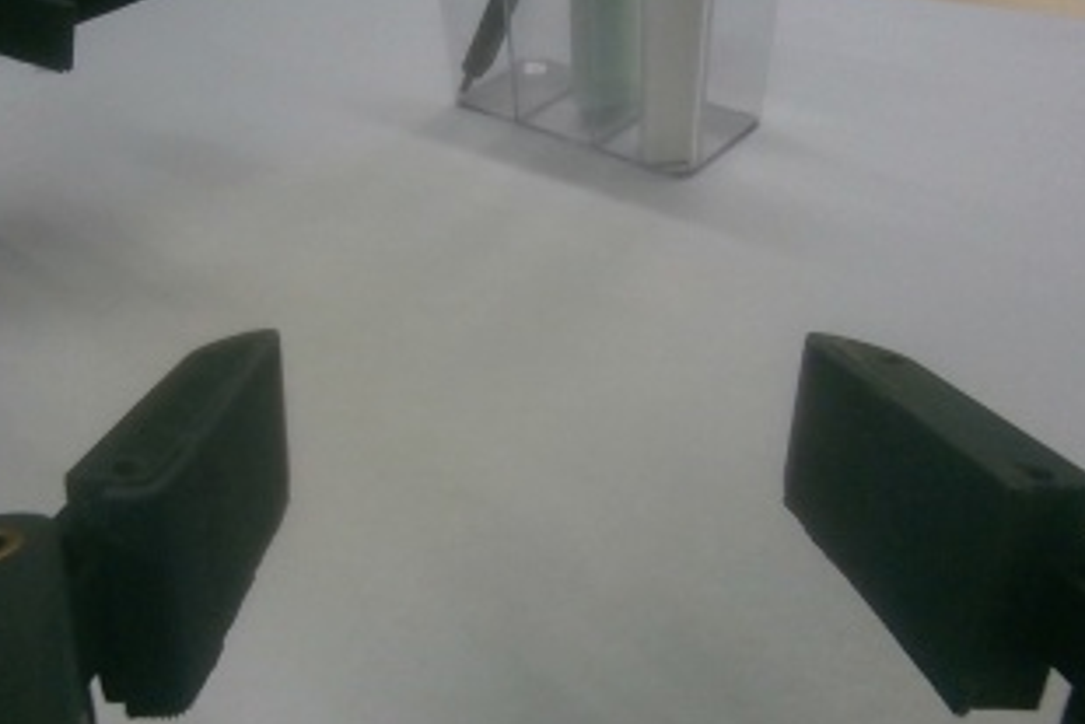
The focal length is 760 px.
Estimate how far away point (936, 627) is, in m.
0.072
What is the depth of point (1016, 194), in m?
0.255
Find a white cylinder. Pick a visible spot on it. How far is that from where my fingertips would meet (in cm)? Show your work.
Where the fingertips would meet: pixel (527, 369), depth: about 11.2 cm
White cylinder: pixel (673, 40), depth: about 25.3 cm
Ahead = object depth - fingertip depth = 25.3 - 11.2 = 14.1 cm
Right of the fingertips: about 6.0 cm
Down from the fingertips: about -10.2 cm
Straight-line distance = sqrt(ahead^2 + right^2 + down^2) = sqrt(14.1^2 + 6.0^2 + (-10.2)^2) = 18.4 cm
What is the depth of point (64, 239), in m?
0.306
